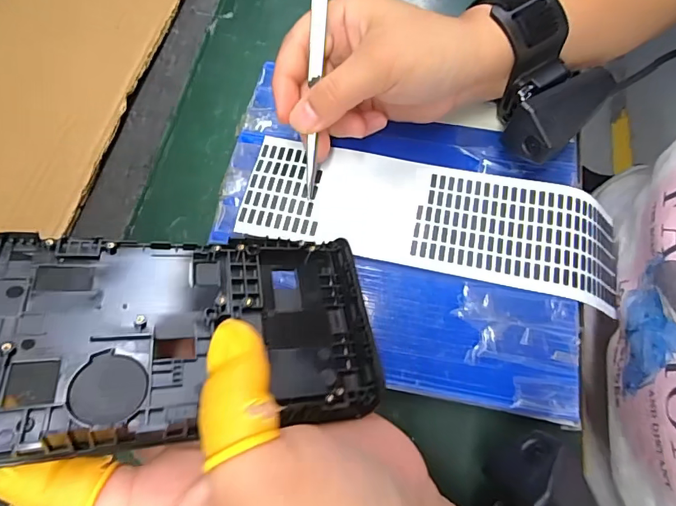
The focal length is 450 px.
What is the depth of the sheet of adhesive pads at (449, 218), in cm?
25.5
